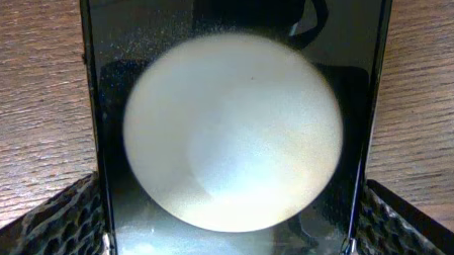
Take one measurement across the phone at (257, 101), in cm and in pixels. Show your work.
Physical size ≈ 7.5 cm
Endpoints: (91, 100), (374, 102)
Apparent size = √((374 - 91)² + (102 - 100)²) = 283 px
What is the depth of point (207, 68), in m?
0.082
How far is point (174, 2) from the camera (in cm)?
7.8
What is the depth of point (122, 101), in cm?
8.5
